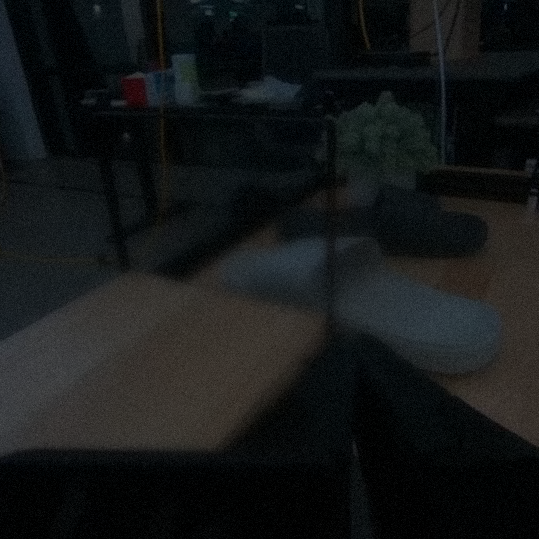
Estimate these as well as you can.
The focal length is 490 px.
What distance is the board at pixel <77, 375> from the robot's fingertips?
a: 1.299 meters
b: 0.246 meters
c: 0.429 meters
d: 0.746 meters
b
